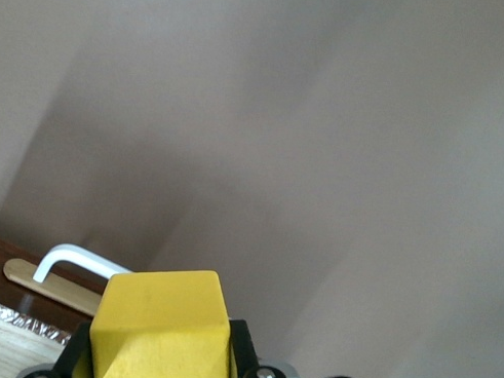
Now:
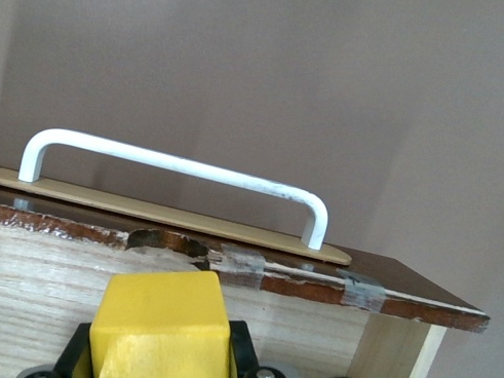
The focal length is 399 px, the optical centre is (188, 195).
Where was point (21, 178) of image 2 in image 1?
[34, 278]
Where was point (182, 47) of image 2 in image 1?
[179, 156]
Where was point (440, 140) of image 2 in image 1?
[363, 271]
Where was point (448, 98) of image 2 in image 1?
[376, 241]
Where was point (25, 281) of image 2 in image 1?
[13, 335]
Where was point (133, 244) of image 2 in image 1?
hidden
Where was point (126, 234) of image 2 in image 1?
hidden
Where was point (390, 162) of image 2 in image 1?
[321, 279]
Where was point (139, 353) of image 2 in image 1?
moved
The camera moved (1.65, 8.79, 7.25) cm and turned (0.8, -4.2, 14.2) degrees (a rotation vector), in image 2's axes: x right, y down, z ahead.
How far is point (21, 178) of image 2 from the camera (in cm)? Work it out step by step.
In image 1: (34, 278)
Lens distortion: small
Without the rotation = (34, 278) rotated by (-0.8, 4.2, -14.2) degrees = (91, 313)
Parallax in y = 313 - 178 = 135 px
Pixels from centre = 313 - 195 = 118 px
Depth = (focal length · move down - pixels from centre · move ahead) / parallax = (399 · 8.79 - 118 · 7.25) / 135 = (3507.21 - 855.5) / 135 = 2651.71 / 135 = 19.6 cm
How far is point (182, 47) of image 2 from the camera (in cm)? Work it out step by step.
In image 1: (179, 156)
Lens distortion: small
Without the rotation = (179, 156) rotated by (-0.8, 4.2, -14.2) degrees = (199, 161)
Parallax in y = 161 - 47 = 114 px
Pixels from centre = 161 - 195 = -34 px
Depth = (focal length · move down - pixels from centre · move ahead) / parallax = (399 · 8.79 - (-34) · 7.25) / 114 = (3507.21 - (-246.5)) / 114 = 3753.71 / 114 = 32.9 cm
